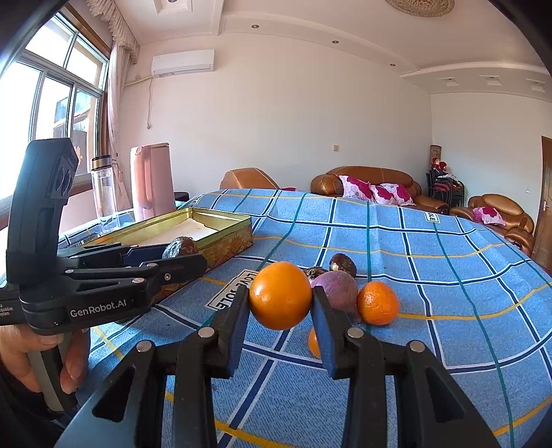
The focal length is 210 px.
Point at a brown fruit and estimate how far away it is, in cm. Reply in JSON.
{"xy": [340, 262], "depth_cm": 26.8}
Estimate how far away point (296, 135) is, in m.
2.582
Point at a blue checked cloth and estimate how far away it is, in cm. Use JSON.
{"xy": [282, 398], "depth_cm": 12.0}
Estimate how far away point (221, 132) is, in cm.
231.2
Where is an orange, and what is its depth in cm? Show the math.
Location: (280, 294)
Endpoints: (258, 273), (303, 318)
Apparent size = sqrt((303 - 258)^2 + (318 - 273)^2) = 64 px
Real size: about 3.4 cm
Distance from the camera = focal length * real size / apparent size = 210 * 3.4 / 64 = 11.2 cm
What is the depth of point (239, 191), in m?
0.574
